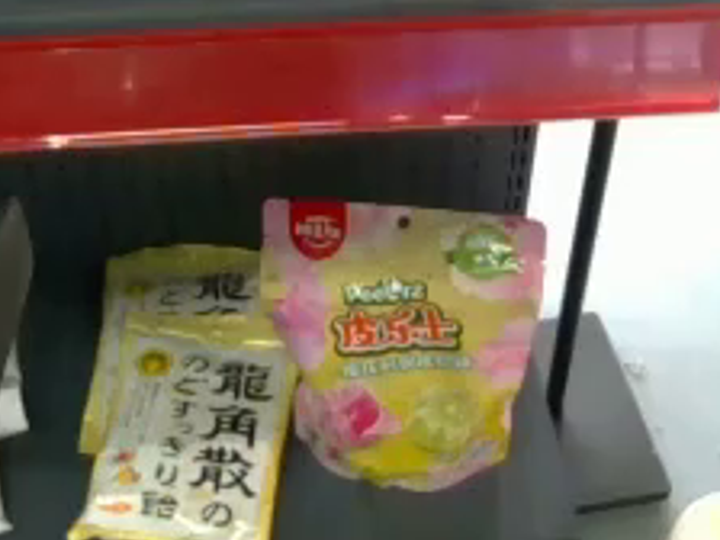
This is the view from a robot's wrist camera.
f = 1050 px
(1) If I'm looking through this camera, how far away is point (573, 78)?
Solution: 15.0 in
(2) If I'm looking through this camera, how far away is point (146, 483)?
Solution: 27.6 in
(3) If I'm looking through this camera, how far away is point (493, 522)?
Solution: 27.7 in
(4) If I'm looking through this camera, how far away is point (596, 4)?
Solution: 14.7 in
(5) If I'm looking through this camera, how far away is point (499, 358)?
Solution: 25.8 in
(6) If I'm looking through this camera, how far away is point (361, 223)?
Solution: 25.2 in
